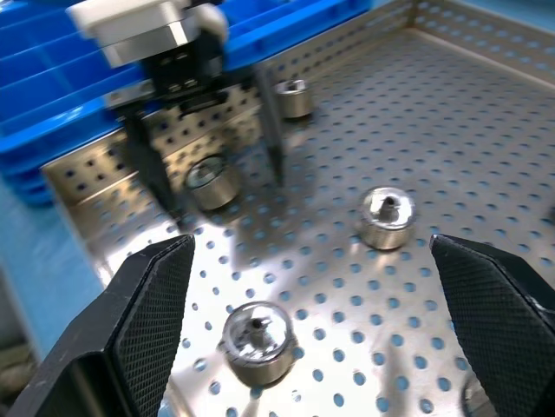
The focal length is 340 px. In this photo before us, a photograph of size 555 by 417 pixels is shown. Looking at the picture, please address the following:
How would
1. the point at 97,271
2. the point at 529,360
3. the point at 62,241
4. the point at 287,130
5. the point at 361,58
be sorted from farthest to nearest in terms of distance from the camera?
the point at 361,58 > the point at 287,130 > the point at 62,241 > the point at 97,271 > the point at 529,360

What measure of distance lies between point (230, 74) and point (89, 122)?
103mm

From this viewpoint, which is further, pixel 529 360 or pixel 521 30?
pixel 521 30

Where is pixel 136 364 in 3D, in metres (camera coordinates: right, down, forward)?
(-0.025, 0.028, 0.062)

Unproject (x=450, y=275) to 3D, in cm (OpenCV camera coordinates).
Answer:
(4.7, 1.7, 9.1)

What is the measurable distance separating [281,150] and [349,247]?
0.08m

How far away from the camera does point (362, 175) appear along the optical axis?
10.24 inches

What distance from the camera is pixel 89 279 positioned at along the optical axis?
21.6cm

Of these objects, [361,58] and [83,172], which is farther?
[361,58]

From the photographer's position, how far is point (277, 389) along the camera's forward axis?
0.571ft

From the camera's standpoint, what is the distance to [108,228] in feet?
0.79

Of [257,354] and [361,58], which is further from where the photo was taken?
[361,58]

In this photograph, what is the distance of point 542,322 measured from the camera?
2.33 inches

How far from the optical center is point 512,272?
0.228 ft

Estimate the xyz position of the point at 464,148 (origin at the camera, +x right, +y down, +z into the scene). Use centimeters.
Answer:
(15.4, -5.1, 27.1)

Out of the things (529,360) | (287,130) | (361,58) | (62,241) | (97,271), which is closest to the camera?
(529,360)

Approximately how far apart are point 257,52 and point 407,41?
195 mm

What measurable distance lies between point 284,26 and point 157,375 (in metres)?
0.29

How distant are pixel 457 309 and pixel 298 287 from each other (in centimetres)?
12.7

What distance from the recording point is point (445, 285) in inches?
3.70

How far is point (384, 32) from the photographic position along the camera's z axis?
1.226 ft

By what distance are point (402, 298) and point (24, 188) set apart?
261 millimetres

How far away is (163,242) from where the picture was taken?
88mm
